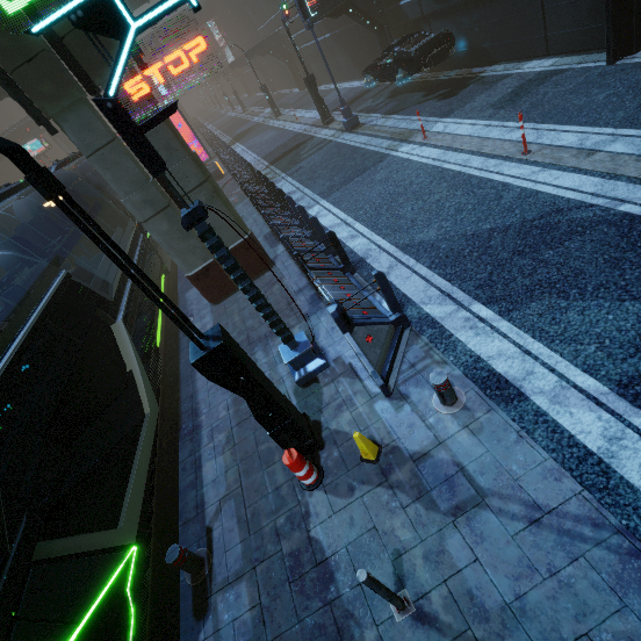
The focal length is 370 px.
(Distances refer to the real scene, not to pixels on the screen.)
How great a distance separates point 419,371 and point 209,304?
733 cm

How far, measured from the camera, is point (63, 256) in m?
8.36

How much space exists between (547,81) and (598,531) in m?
12.4

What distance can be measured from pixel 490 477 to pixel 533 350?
6.32 feet

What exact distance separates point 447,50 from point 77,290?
15.9 meters

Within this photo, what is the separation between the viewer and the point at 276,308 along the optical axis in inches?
363

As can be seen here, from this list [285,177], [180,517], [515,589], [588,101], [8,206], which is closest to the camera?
[515,589]

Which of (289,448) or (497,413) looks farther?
(289,448)

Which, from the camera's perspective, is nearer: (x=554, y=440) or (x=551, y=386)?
(x=554, y=440)

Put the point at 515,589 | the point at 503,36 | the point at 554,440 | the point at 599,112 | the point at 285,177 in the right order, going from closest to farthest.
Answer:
the point at 515,589 → the point at 554,440 → the point at 599,112 → the point at 503,36 → the point at 285,177

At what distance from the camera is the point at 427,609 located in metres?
3.84

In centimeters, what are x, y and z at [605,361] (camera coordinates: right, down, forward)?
(353, 51, 470)

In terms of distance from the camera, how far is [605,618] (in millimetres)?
3254

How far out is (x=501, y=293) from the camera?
622 cm

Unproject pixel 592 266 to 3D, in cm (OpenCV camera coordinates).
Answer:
(416, -83, 575)

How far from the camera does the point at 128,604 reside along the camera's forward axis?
5.05 meters

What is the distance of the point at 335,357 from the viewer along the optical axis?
7.02m

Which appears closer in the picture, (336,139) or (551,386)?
(551,386)

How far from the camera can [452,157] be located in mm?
10451

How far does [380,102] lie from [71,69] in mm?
14355

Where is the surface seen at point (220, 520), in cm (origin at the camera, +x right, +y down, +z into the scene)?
(-153, 304, 570)

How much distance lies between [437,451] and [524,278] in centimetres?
331

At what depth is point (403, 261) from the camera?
8093 millimetres
